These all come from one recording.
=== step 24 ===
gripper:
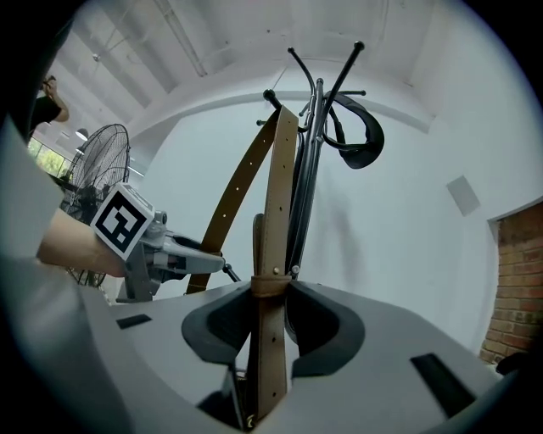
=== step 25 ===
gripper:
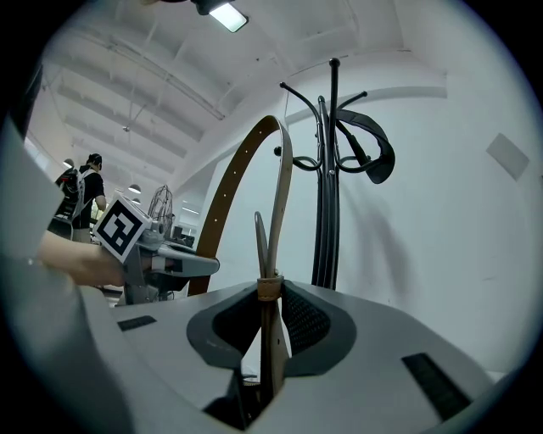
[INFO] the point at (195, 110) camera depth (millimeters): 1966
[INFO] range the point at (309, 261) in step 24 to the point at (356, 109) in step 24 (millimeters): 479
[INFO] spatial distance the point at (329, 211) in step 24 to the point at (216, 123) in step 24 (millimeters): 1011
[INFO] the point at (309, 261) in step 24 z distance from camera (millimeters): 439
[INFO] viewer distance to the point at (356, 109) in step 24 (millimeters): 223
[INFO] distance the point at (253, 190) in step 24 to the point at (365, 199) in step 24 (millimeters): 485
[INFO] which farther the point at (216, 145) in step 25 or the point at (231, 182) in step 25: point at (216, 145) in step 25
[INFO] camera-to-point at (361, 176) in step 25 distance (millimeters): 486
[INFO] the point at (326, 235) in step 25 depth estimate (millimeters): 240
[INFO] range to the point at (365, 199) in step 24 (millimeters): 461
